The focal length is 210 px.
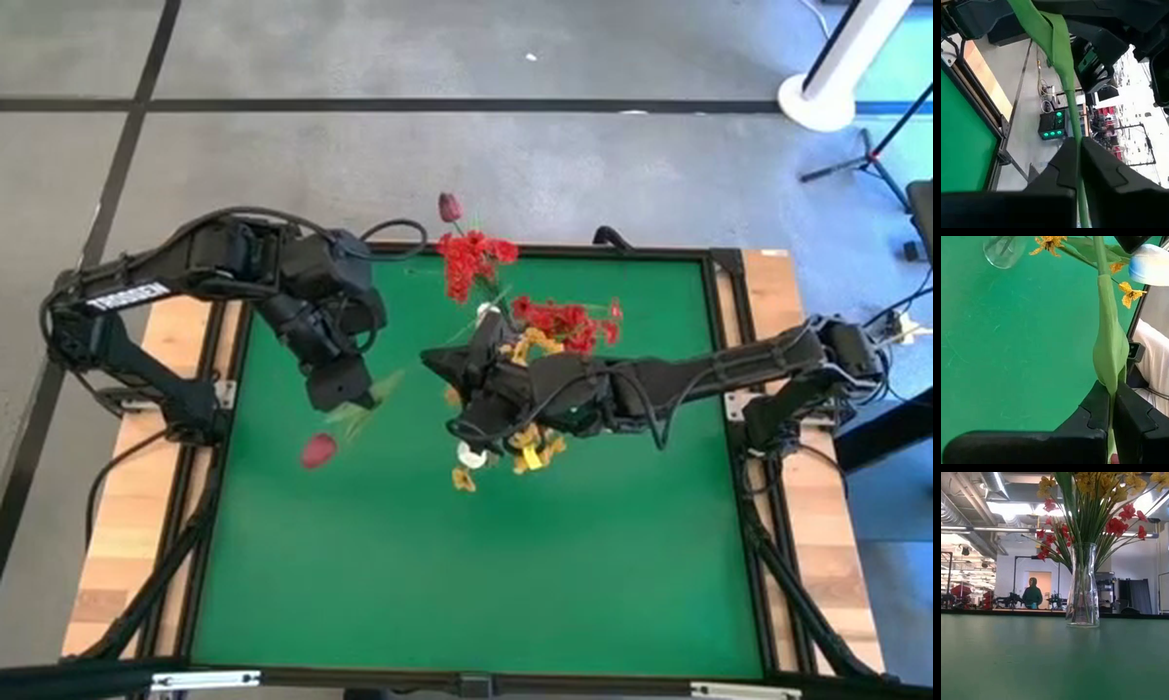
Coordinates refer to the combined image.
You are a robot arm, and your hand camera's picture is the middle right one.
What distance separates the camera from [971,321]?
0.376 metres

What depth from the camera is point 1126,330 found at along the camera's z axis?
0.557 m

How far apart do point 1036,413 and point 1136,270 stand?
357 mm

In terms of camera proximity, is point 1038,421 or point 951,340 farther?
point 1038,421

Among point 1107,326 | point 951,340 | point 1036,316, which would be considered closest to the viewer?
point 1107,326

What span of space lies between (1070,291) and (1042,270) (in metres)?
0.075

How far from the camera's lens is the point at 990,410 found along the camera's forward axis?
40.1cm

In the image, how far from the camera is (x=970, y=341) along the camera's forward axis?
0.378m

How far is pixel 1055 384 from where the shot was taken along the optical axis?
459 millimetres

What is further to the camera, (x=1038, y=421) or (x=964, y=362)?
(x=1038, y=421)

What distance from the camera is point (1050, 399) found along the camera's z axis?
1.498ft

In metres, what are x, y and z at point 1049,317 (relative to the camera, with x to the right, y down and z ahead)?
(-0.009, -0.069, 0.444)

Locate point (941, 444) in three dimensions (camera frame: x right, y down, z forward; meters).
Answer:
(-0.185, 0.157, 0.368)

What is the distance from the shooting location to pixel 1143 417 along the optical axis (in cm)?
6.1

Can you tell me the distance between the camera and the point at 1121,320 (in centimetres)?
54.4

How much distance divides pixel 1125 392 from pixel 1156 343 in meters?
1.077

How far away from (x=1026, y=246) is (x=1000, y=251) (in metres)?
0.055
